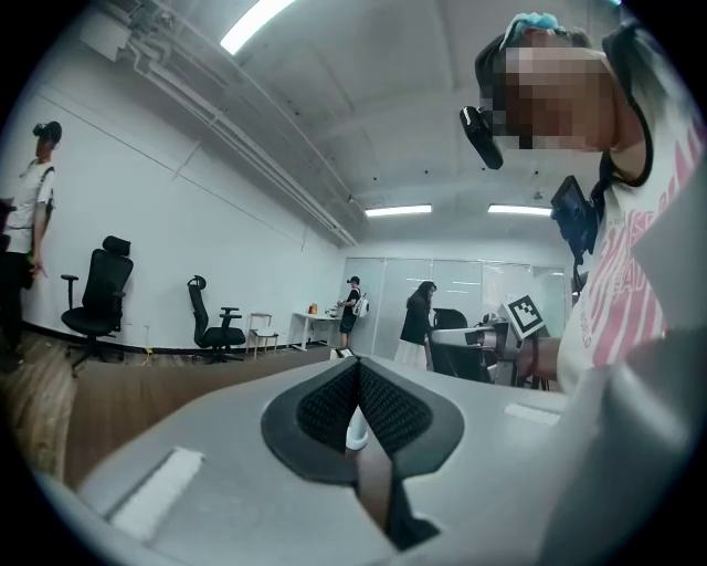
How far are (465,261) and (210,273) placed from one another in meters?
4.54

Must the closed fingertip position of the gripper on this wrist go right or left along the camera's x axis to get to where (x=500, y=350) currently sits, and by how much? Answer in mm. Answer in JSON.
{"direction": "right", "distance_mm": 221}

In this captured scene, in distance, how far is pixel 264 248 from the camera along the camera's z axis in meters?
2.58

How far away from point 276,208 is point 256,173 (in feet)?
2.32

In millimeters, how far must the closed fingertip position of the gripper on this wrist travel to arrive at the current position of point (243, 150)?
2742

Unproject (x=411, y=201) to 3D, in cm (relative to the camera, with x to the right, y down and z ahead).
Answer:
(127.8, -171.1, 356.7)

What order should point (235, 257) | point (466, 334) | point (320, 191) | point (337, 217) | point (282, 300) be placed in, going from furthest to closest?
point (337, 217), point (320, 191), point (282, 300), point (235, 257), point (466, 334)

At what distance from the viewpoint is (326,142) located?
253.6cm

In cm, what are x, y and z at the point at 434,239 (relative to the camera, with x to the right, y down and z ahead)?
(181.8, -83.8, 360.3)

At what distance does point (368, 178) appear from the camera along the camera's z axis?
3.31 m

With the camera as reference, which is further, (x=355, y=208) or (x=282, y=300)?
(x=355, y=208)

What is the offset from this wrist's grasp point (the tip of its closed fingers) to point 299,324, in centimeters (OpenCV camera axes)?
(-122.3, 100.5, 327.6)

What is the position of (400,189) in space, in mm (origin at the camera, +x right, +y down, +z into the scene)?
(905, -1766, 3135)

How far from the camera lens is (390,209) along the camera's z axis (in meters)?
2.85

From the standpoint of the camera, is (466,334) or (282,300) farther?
(282,300)

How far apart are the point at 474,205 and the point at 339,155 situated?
3.06 meters

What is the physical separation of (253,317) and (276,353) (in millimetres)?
739

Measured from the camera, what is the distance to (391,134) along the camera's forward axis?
2.20 meters

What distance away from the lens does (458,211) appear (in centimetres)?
342.6

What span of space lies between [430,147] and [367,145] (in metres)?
1.09

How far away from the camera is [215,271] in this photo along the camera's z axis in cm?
187.8

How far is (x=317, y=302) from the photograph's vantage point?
3874 millimetres

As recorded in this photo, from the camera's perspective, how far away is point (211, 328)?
1.66 meters

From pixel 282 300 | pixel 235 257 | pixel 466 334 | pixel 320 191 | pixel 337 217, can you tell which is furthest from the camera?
pixel 337 217

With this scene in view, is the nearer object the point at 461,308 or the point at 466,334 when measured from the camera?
the point at 466,334

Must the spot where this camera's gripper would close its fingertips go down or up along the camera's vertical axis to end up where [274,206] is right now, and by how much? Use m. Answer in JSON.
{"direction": "up", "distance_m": 1.299}

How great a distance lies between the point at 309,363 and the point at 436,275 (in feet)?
10.93
